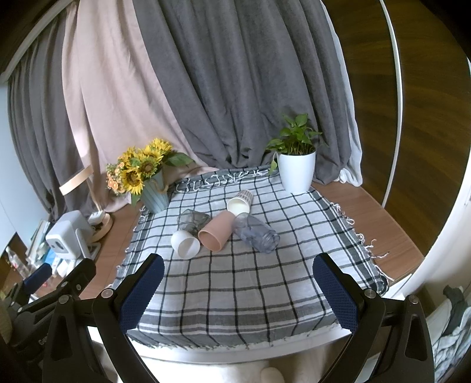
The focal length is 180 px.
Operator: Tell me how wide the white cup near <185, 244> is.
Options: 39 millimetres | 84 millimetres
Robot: 84 millimetres
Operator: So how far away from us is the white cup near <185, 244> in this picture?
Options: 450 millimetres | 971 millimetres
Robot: 450 millimetres
